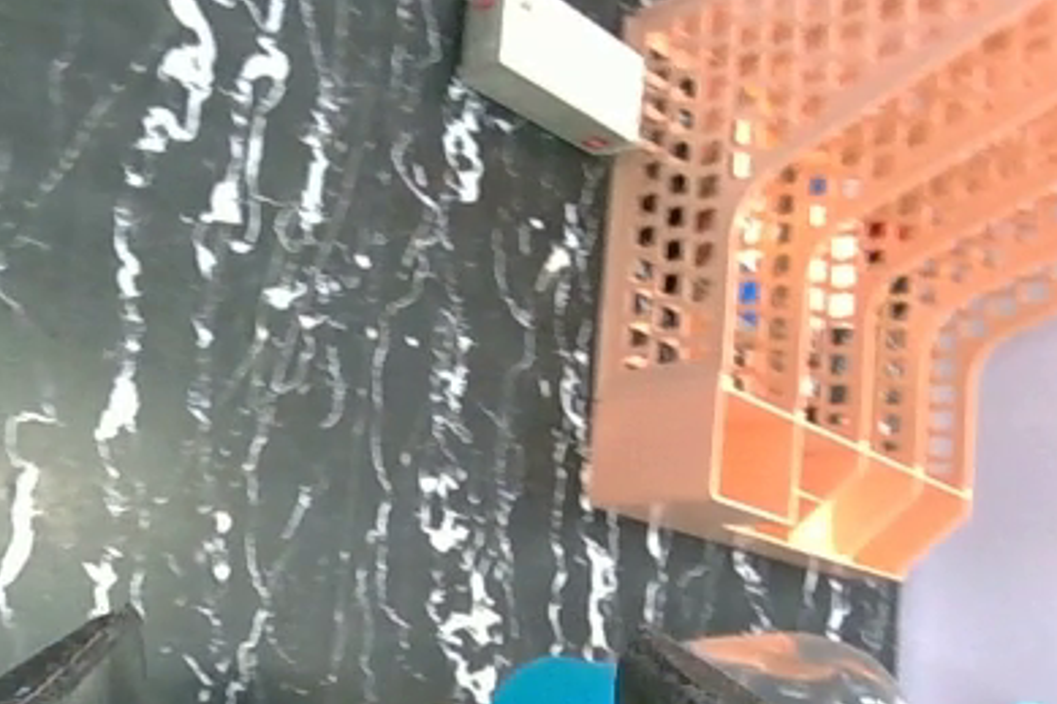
Please check if the small white box's width goes beyond 0.1 m. Yes or no?
No
how long the small white box is? Tell me briefly.
It comes to about 0.119 m.
